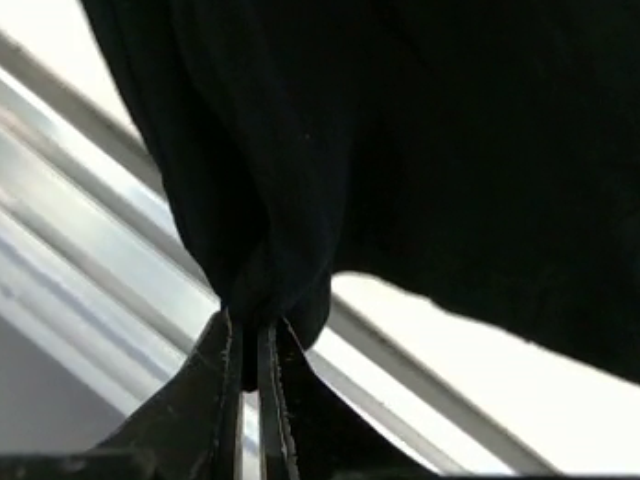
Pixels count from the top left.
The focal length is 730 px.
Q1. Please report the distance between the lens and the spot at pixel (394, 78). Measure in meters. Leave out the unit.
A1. 0.191

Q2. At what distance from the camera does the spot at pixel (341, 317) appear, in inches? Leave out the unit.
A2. 9.9

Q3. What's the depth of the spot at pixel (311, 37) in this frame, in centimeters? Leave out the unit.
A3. 18.7

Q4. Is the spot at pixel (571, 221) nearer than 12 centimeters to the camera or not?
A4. No

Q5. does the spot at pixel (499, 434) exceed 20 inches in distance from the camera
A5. No

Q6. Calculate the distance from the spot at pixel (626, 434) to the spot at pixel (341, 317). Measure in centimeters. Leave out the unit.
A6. 9.8

